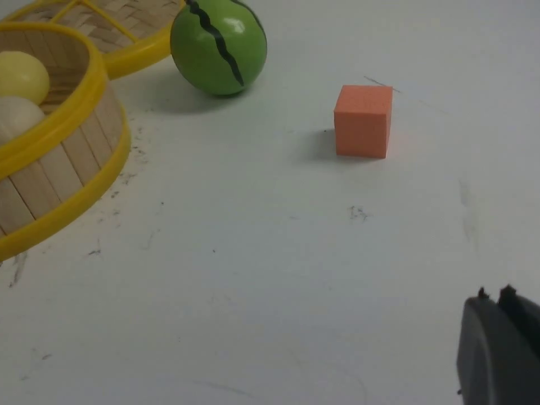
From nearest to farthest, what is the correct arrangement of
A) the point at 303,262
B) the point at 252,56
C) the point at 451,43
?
the point at 303,262 → the point at 252,56 → the point at 451,43

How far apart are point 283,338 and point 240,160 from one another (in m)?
0.15

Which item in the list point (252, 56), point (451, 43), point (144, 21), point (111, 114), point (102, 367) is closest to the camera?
point (102, 367)

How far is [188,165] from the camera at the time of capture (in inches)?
14.67

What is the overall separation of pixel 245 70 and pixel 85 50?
0.394 feet

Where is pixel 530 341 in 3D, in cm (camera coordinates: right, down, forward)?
(4.7, 2.5, 9.0)

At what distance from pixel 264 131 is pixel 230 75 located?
52 mm

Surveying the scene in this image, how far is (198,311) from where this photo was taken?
27.8 cm

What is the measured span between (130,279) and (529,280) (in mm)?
220

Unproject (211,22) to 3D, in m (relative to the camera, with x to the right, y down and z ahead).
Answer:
(-0.043, -0.133, 0.385)

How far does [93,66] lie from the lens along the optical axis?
14.12 inches

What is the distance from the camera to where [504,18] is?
469 millimetres

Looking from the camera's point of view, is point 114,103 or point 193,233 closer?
point 193,233

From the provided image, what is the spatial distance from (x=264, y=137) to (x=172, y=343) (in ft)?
0.58

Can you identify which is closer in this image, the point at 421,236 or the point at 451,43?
the point at 421,236

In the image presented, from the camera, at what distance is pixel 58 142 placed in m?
0.32

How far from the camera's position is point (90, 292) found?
299 mm

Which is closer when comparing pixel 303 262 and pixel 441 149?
pixel 303 262

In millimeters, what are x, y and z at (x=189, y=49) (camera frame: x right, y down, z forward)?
(-60, -116, 391)

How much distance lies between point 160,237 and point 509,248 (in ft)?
0.68

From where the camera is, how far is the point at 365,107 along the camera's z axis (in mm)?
332

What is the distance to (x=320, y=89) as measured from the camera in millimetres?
423

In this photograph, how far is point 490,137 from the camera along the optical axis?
34.8 centimetres
